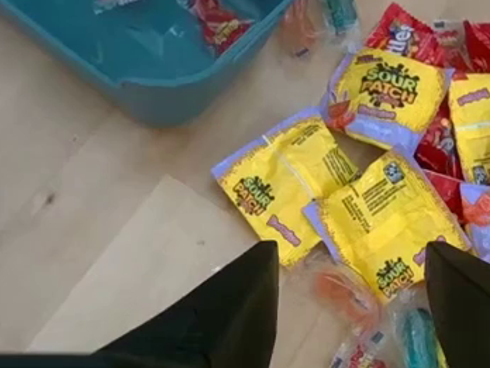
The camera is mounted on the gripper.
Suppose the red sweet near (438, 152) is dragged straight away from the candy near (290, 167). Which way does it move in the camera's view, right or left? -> Right
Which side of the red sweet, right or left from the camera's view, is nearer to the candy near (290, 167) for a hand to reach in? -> Left
